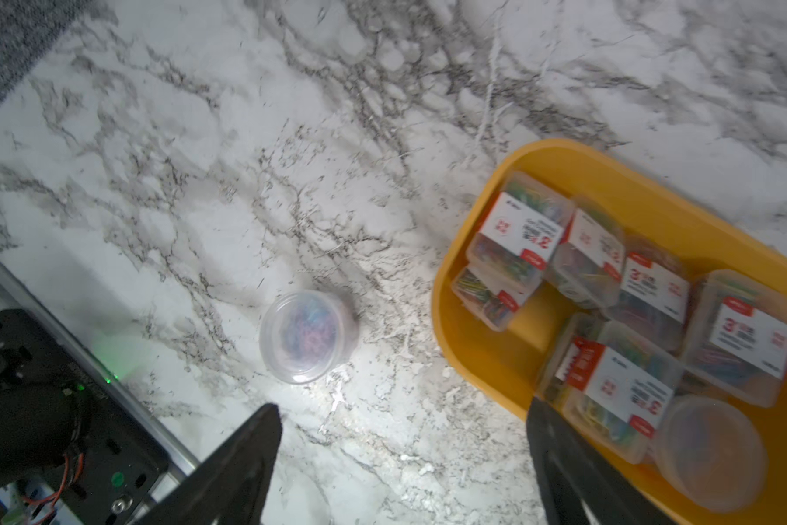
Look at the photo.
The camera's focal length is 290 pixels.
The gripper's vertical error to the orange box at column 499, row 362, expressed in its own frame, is 9.1 cm down.
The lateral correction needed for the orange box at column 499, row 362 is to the right.
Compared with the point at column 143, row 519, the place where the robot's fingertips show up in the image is higher.
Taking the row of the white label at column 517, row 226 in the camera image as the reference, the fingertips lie below it.
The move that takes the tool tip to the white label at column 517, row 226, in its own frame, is 7.6 cm to the right, 1.3 cm up and 12.9 cm forward.
